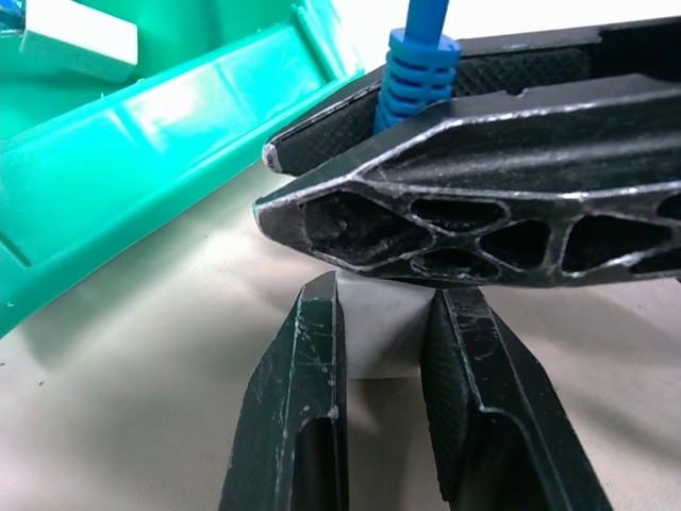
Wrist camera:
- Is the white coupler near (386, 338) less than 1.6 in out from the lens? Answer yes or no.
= no
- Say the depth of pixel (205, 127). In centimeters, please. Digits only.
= 9.3
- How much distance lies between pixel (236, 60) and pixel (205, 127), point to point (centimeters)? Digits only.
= 1.8
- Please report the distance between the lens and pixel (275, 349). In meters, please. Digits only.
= 0.068
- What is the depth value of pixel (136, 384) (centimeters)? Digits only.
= 9.8
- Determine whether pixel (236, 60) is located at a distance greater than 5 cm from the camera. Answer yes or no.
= yes
